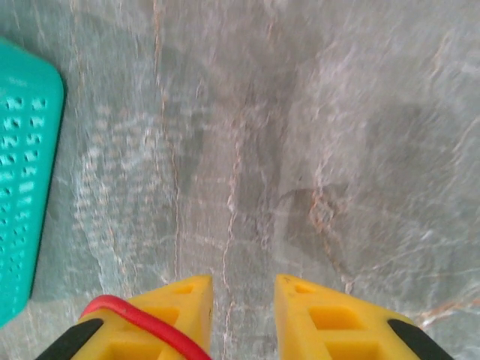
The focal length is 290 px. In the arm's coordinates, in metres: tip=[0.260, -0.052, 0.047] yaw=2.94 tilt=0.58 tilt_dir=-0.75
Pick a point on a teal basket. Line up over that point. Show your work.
Teal basket: at (31, 82)
Spot straight below the gripper: (286, 247)
Offset right in the picture: about -0.133 m
Offset up in the picture: about 0.074 m
Picture right, in the arm's axes = (cos(yaw), sin(yaw)) = (cos(2.94), sin(2.94)) = (-0.980, 0.200)
Picture up, in the arm's axes = (-sin(yaw), cos(yaw)) = (-0.200, -0.980)
Move = offset right * picture right + offset up * picture up = -0.133 * (-0.980, 0.200) + 0.074 * (-0.200, -0.980) = (0.116, -0.099) m
Target = tip + move = (0.260, -0.052) + (0.116, -0.099) = (0.376, -0.151) m
Length of the move = sqrt(0.116^2 + (-0.099)^2) = 0.153 m
Lined up before moving (within 0.02 m)? 0.153 >= 0.02, so no
